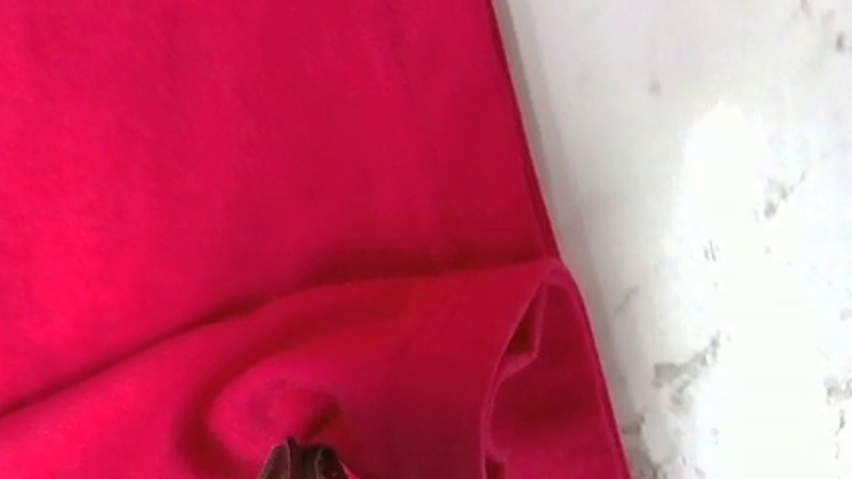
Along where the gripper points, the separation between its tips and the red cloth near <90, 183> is 2.4 in.
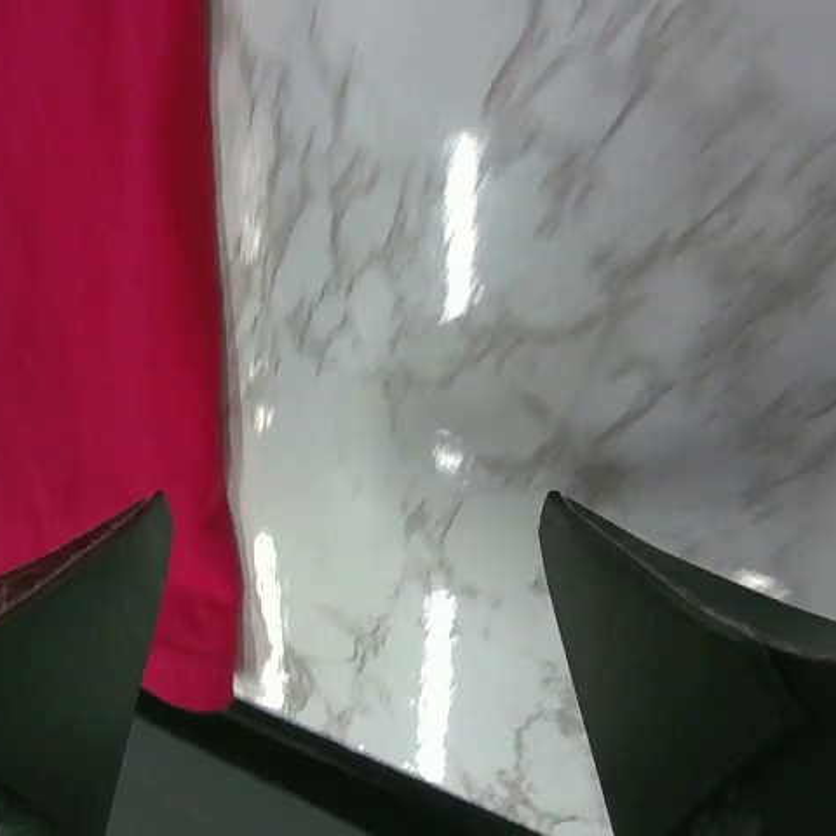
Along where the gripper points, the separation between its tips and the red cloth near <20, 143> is 4.2 in.
